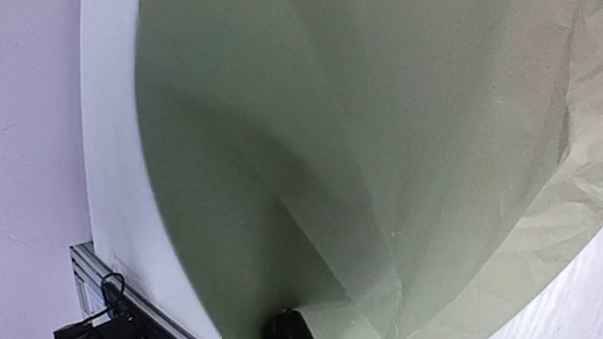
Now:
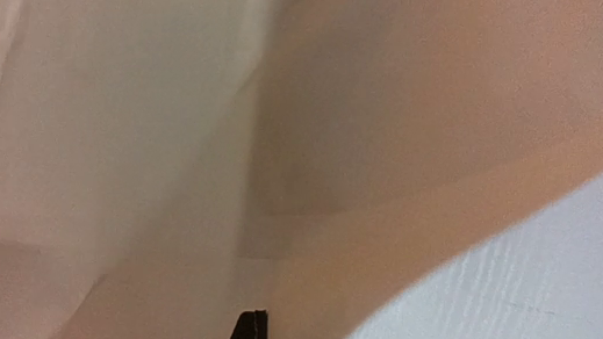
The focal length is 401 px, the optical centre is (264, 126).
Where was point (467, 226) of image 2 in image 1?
out of view
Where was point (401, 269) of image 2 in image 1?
out of view
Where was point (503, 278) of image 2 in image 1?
out of view
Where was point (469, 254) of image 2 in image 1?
out of view
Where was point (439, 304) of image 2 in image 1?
out of view
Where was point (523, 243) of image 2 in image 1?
out of view
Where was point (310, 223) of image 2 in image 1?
out of view
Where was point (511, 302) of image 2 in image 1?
out of view
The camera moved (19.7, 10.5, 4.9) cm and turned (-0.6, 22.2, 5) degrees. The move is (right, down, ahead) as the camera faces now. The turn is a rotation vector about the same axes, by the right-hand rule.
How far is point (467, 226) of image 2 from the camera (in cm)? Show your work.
Match in image 1: out of view, so can't triangulate
Depth by eye: about 13.3 cm
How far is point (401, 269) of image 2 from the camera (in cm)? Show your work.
Match in image 1: out of view, so can't triangulate
Depth by eye: about 14.4 cm
